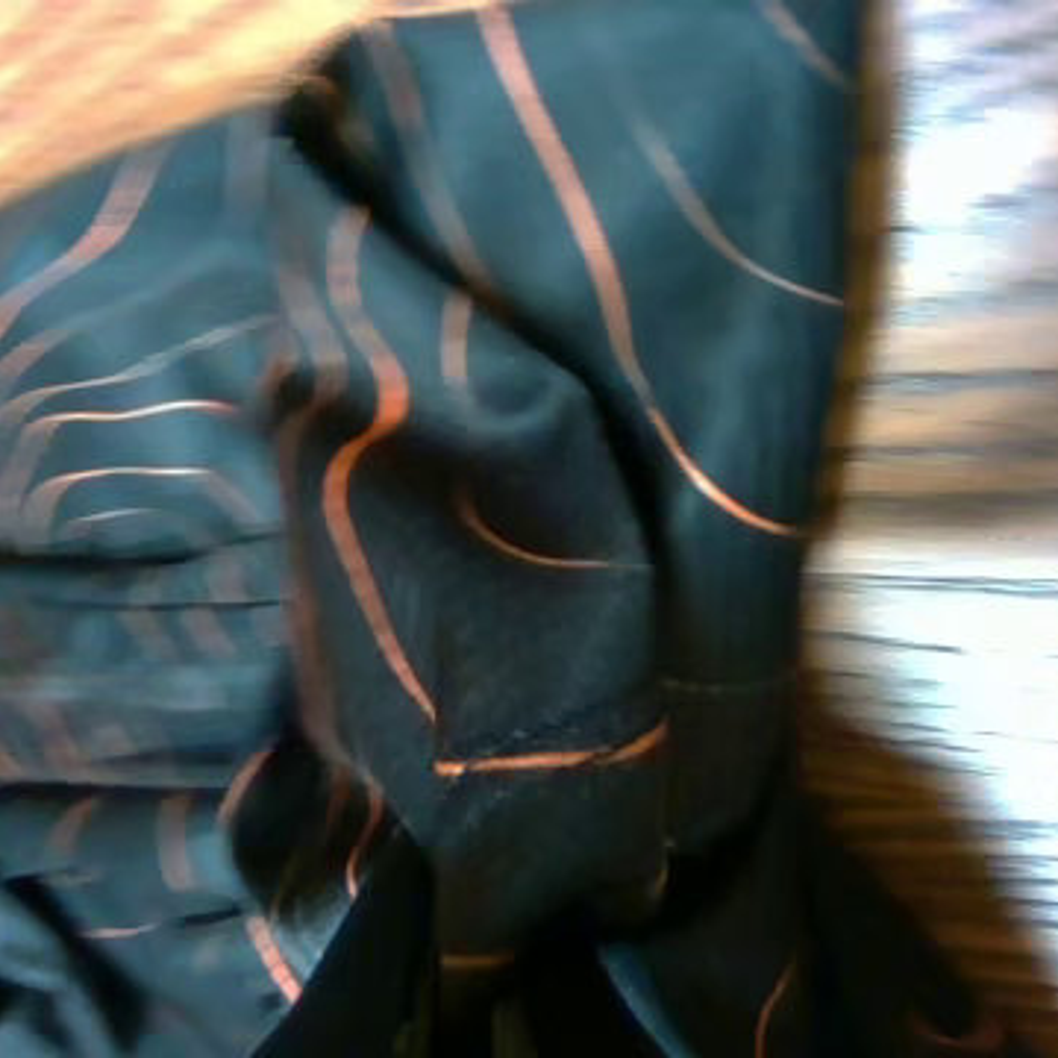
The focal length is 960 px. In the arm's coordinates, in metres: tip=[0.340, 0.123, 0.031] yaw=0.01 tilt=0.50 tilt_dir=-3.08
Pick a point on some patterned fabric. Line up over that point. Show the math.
Patterned fabric: at (168, 662)
Where the gripper would land: (602, 676)
Offset right in the picture ≈ -0.078 m
Offset up in the picture ≈ -0.021 m
Picture right, in the arm's axes = (cos(yaw), sin(yaw)) = (cos(0.01), sin(0.01)) = (1.000, 0.010)
Picture up, in the arm's axes = (-sin(yaw), cos(yaw)) = (-0.010, 1.000)
Move = offset right * picture right + offset up * picture up = -0.078 * (1.000, 0.010) + (-0.021) * (-0.010, 1.000) = (-0.078, -0.022) m
Goal = tip + move = (0.340, 0.123) + (-0.078, -0.022) = (0.262, 0.101) m
Length of the move = sqrt((-0.078)^2 + (-0.022)^2) = 0.081 m
Lined up already (within 0.02 m)? 0.081 >= 0.02, so no
